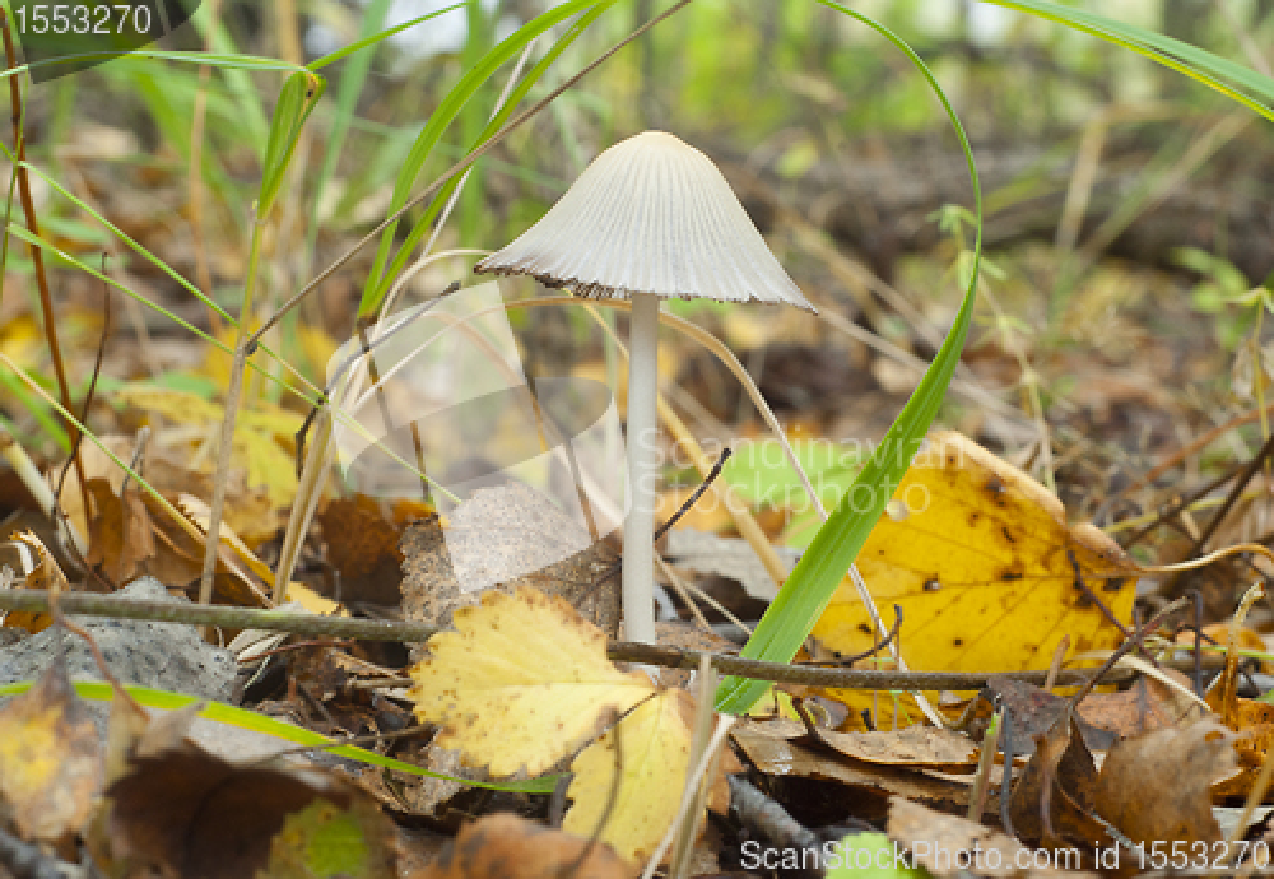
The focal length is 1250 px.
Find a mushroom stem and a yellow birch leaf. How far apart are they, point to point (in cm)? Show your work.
Mushroom stem: at (640, 470), depth ≈ 19.4 cm
Yellow birch leaf: at (982, 569), depth ≈ 22.8 cm
Difference in the image plane ≈ 6.5 cm
Depth difference = 22.8 - 19.4 = 3.4 cm
Straight-line distance = √(difference in the image plane² + depth difference²) = √(6.5² + 3.4²) = 7.3 cm
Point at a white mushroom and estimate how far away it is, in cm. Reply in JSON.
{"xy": [648, 261], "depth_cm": 17.8}
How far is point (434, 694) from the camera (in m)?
0.17
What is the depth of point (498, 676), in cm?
16.9
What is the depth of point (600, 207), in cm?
18.4
